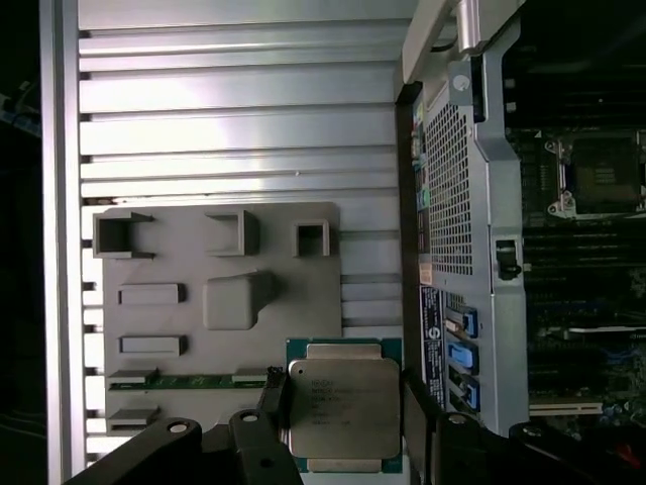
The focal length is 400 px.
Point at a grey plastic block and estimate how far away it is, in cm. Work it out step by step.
Location: (234, 300)
Edge pixels: (240, 275), (240, 329)
Span in pixels = 329 − 275 = 54 px
Actual span ≈ 3.0 cm
Distance from the camera = focal length × actual span / span in pixels = 400 × 3.0 / 54 = 22.2 cm
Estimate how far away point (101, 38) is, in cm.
37.6
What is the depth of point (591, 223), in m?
0.34
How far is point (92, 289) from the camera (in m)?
0.38
